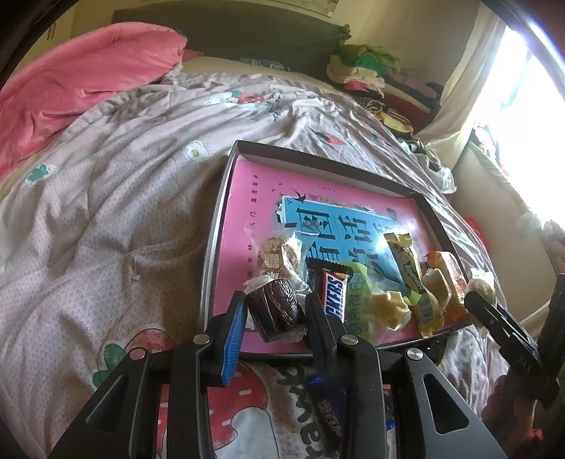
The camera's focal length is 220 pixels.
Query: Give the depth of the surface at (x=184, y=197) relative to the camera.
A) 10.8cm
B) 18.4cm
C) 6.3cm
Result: B
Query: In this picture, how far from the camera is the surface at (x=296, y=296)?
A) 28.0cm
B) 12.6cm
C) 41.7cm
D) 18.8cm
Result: B
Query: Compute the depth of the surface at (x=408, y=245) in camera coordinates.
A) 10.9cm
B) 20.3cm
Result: B
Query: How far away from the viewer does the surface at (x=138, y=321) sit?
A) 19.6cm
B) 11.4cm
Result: B
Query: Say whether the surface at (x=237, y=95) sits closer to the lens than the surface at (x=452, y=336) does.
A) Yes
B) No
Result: B
